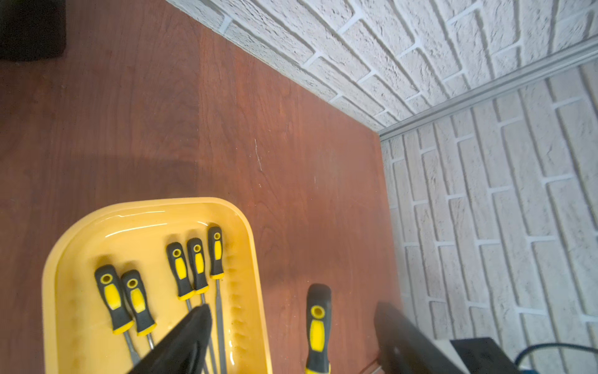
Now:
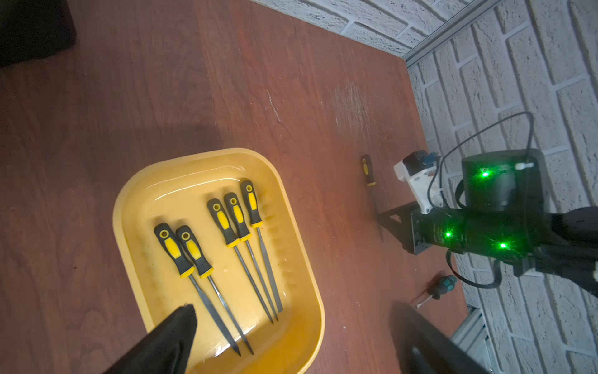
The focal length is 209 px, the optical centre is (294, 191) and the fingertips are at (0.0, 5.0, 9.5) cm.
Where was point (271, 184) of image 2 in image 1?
[240, 235]
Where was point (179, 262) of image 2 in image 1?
[116, 315]
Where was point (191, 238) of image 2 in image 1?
[138, 287]
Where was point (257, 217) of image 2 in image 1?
[219, 268]
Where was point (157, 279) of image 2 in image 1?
[82, 334]
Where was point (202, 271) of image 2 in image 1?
[142, 328]
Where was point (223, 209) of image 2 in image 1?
[184, 255]
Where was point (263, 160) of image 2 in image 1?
[237, 212]
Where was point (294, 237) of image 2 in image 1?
[254, 294]
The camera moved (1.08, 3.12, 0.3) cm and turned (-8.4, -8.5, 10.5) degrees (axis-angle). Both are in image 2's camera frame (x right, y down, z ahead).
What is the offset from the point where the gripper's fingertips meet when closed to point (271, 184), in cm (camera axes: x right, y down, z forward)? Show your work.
Match in image 1: (240, 235)
Lens distortion: small, but non-square pixels can throw off triangulation
Estimated depth ≈ 27.3 cm
Right of the camera = (x - centre x) × depth / focal length = (271 - 294) × 27.3 / 209 = -3.0 cm
Down from the camera = (y - centre y) × depth / focal length = (184 - 191) × 27.3 / 209 = -0.9 cm
Offset = (right, down, depth) - fingertips = (-3.0, -0.9, 27.3) - (0.0, 5.0, 9.5) = (-3.0, -5.9, 17.8) cm
Between the fingers? no
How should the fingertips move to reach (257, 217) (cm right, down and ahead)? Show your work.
Match in image 1: (219, 268)
Lens distortion: small, but non-square pixels can throw off triangulation
Estimated depth ≈ 29.1 cm
Right of the camera ≈ -5.2 cm
Down from the camera ≈ 3.4 cm
Offset = (right, down, depth) - fingertips = (-5.2, 3.4, 29.1) - (0.0, 5.0, 9.5) = (-5.2, -1.6, 19.6) cm
Between the fingers? no
